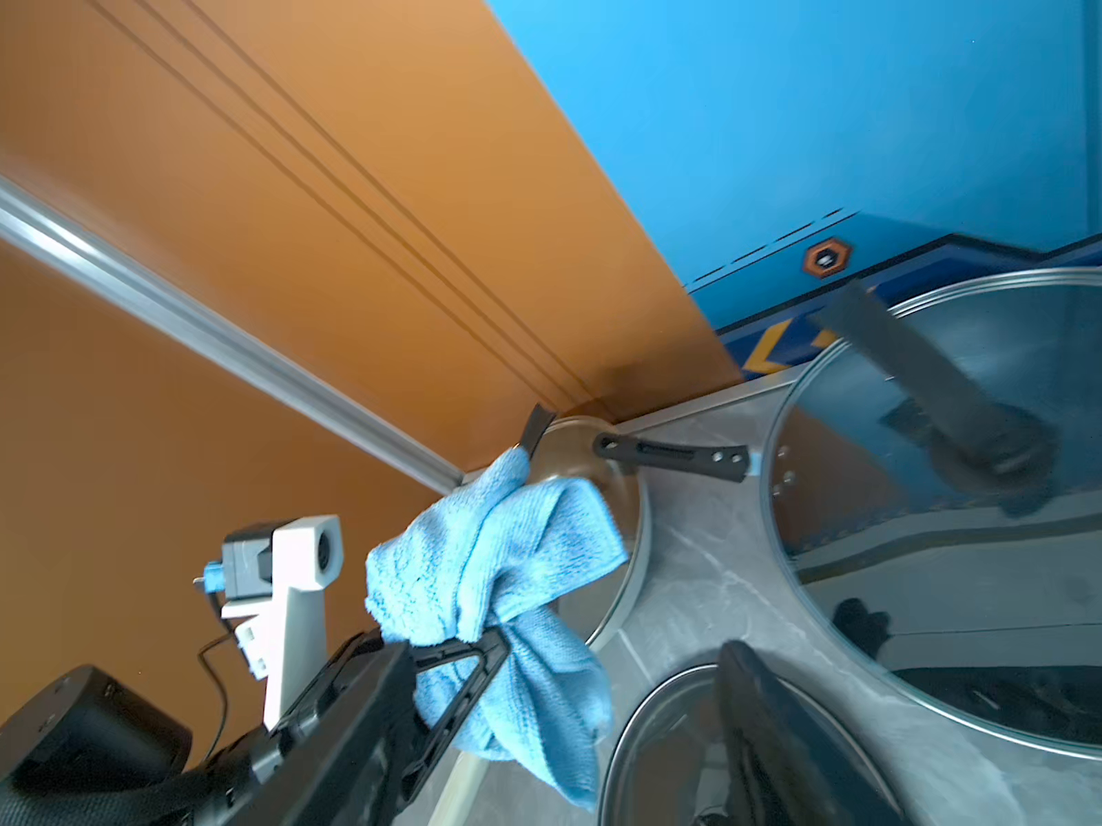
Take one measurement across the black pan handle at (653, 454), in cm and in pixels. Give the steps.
Physical size ≈ 16.5 cm
Endpoints: (593, 449), (749, 464)
Apparent size = sqrt((749 - 593)^2 + (464 - 449)^2) = 157 px
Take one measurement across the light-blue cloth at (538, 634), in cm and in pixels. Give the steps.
Physical size ≈ 15.3 cm
Endpoints: (446, 497), (605, 733)
Apparent size = sqrt((605 - 446)^2 + (733 - 497)^2) = 285 px
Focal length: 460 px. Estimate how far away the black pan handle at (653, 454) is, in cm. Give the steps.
Distance = focal length * physical size / apparent size = 460 * 16.5 / 157 = 48.3 cm
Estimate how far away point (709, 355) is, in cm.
59.7
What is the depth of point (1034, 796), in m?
0.29
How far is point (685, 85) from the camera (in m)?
0.37
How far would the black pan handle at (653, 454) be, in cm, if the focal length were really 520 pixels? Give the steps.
Distance = focal length * physical size / apparent size = 520 * 16.5 / 157 = 54.6 cm
